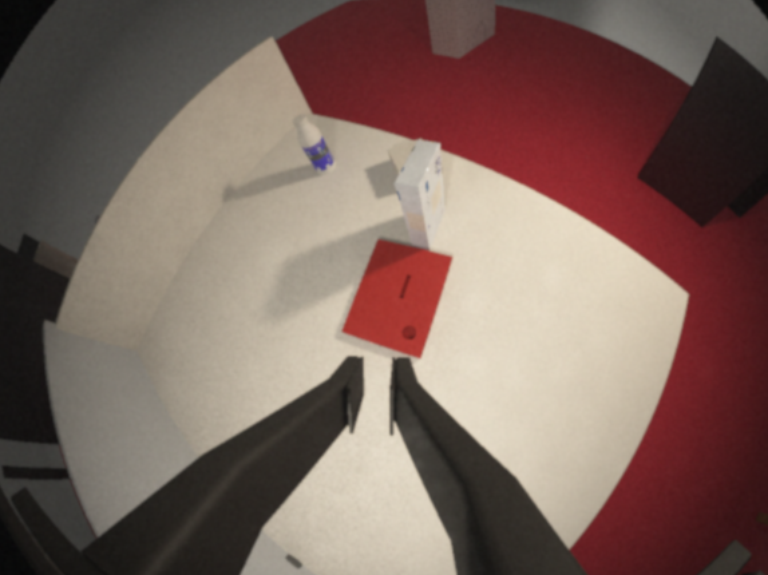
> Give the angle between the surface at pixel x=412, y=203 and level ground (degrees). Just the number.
90
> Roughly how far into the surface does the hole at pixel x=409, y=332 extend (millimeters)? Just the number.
11
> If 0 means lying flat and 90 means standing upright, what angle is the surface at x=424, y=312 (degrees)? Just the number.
0
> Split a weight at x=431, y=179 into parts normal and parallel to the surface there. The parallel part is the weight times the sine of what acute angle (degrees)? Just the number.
90
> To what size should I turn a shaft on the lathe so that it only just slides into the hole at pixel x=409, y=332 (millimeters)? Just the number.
23
